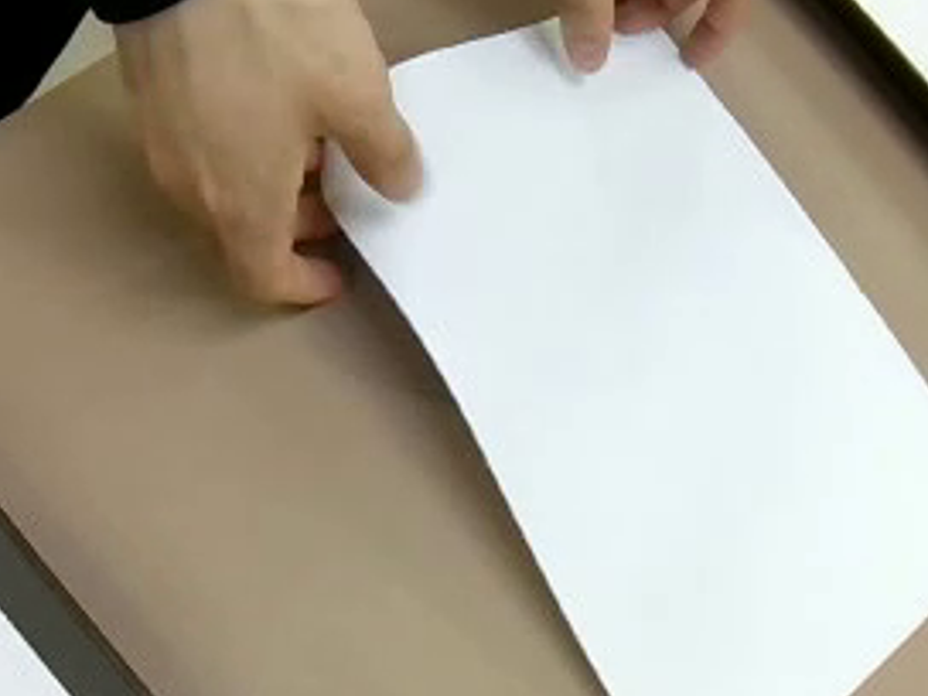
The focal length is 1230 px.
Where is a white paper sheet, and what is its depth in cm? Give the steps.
Location: (745, 489)
Endpoints: (455, 49), (858, 682)
Size in the image = √((858 − 455)² + (682 − 49)²) = 750 px
Physical size ≈ 30.3 cm
Depth = focal length × physical size ÷ size in the image = 1230 × 30.3 ÷ 750 = 49.7 cm
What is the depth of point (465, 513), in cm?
43.4
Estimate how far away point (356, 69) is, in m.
0.38
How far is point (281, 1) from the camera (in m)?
0.36
